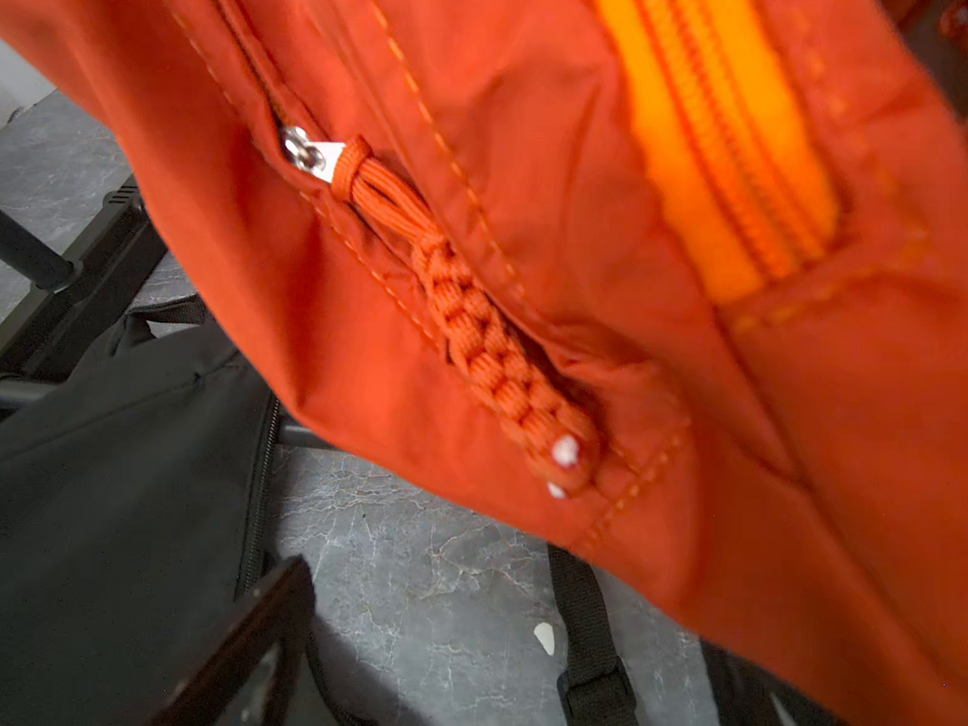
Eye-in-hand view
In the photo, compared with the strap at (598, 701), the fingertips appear higher.
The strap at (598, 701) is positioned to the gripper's right.
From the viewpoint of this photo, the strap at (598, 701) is 178 mm away.
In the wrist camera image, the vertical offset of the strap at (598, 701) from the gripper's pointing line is 119 mm down.
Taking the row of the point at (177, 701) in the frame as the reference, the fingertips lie above it.
